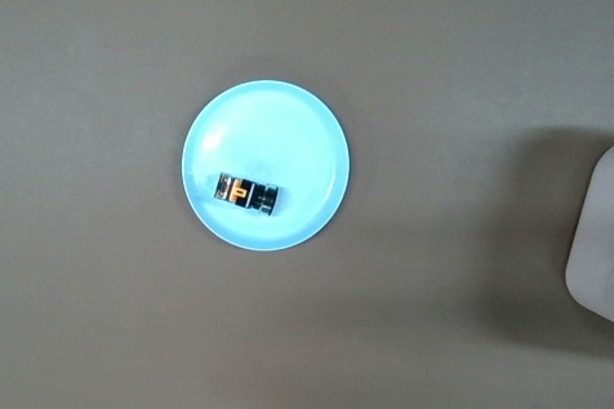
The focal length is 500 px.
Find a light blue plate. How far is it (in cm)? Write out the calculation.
Location: (267, 133)
Edge pixels: (265, 80), (265, 249)
Apparent span = 249 - 80 = 169 px
Physical span ≈ 18.6 cm
Depth = focal length × physical span / apparent span = 500 × 18.6 / 169 = 55.0 cm
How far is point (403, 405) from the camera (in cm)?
62.9
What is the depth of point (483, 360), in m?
0.613
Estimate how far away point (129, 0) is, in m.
0.541
